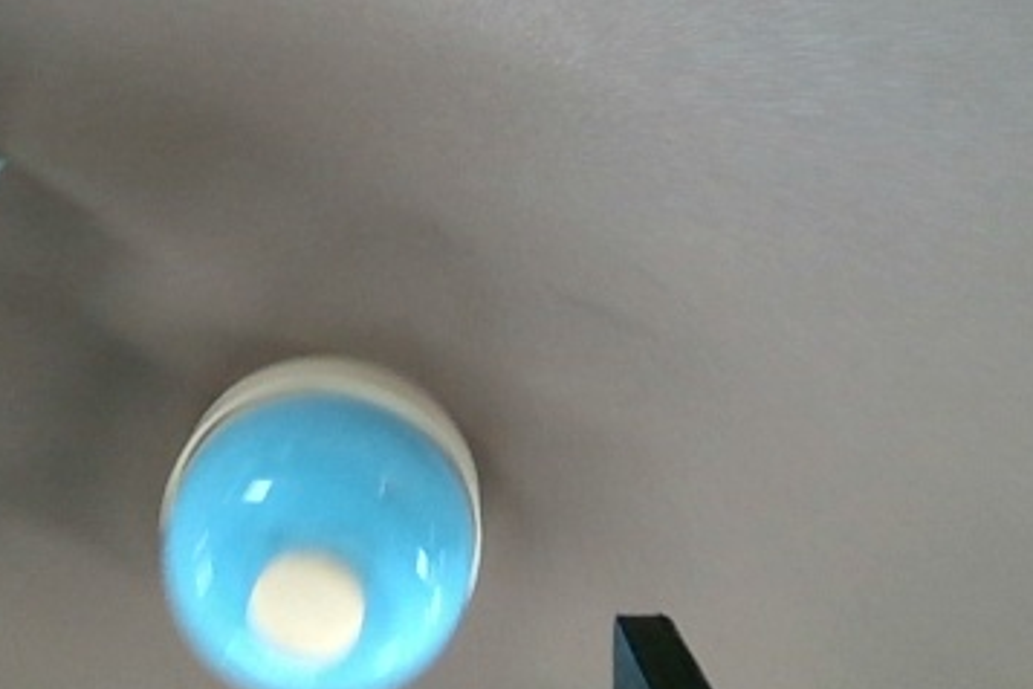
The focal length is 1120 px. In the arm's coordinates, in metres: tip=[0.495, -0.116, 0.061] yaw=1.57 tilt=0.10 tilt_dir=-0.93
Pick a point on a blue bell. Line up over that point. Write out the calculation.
Blue bell: pixel (316, 534)
Where the gripper would land: (304, 549)
Gap right in the picture ≈ 0.002 m
Gap up in the picture ≈ 0.002 m
Picture right, in the arm's axes = (cos(yaw), sin(yaw)) = (cos(1.57), sin(1.57)) = (0.001, 1.000)
Picture up, in the arm's axes = (-sin(yaw), cos(yaw)) = (-1.000, 0.001)
Move = gap right · picture right + gap up · picture up = 0.002 · (0.001, 1.000) + 0.002 · (-1.000, 0.001) = (-0.002, 0.002) m
Goal = tip + move = (0.495, -0.116) + (-0.002, 0.002) = (0.493, -0.114) m
Distance to move = √((-0.002)² + 0.002²) = 0.003 m
Lined up before the move (within 0.02 m)? 0.003 < 0.02, so yes
